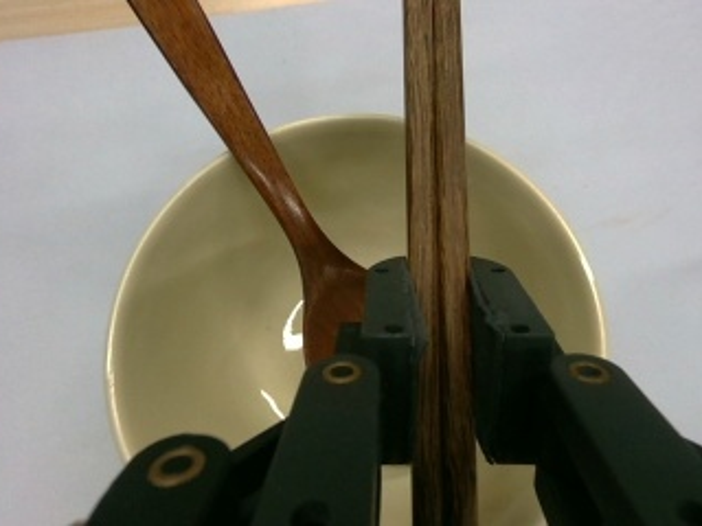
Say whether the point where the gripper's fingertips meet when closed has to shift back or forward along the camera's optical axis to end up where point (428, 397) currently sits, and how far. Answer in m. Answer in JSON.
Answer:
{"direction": "back", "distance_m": 0.027}

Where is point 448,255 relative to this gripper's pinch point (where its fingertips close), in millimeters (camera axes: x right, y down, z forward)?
(-2, -9, -22)

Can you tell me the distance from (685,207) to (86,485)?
0.26m

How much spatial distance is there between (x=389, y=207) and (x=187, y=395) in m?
0.08

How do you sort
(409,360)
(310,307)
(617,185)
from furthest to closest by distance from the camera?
1. (617,185)
2. (310,307)
3. (409,360)

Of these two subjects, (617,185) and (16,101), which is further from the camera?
(16,101)

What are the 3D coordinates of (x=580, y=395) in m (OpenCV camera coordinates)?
(0.031, 0.018, 0.062)

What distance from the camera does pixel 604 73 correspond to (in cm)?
22.4

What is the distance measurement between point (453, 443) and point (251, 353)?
0.09 metres

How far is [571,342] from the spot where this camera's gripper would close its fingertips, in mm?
42

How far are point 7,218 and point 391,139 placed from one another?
0.17 metres

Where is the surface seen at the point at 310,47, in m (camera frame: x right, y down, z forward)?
(-0.019, -0.105, 0.233)

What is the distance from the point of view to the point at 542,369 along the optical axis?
0.07 m

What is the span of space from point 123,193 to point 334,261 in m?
0.13

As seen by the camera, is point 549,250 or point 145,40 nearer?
point 549,250

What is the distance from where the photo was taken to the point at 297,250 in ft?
0.40

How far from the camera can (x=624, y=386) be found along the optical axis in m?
0.06

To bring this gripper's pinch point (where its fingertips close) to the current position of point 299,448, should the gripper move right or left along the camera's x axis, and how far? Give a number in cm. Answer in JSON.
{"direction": "left", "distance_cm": 2.6}

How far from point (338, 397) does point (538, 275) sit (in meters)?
0.09

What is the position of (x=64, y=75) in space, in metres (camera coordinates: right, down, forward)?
(-0.130, -0.086, 0.229)

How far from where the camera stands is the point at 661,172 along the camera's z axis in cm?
20.5

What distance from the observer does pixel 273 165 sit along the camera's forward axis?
129 millimetres

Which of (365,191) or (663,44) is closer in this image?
(365,191)

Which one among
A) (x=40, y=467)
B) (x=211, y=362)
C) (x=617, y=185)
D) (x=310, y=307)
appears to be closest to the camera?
(x=310, y=307)

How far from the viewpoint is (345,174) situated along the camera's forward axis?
147 millimetres

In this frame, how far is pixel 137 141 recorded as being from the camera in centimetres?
21.7

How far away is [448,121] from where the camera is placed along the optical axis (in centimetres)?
9.3
